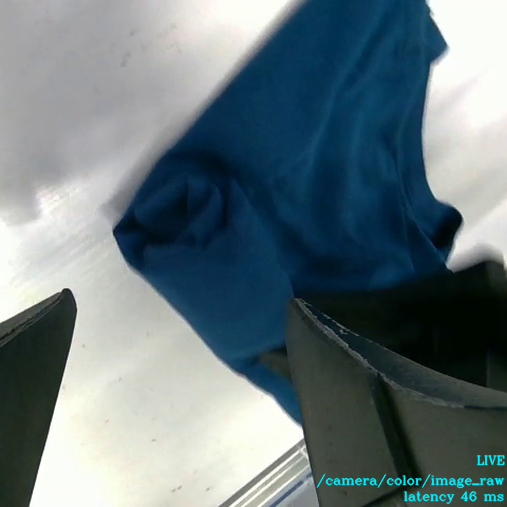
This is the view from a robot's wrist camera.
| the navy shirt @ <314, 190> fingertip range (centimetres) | 12.6 |
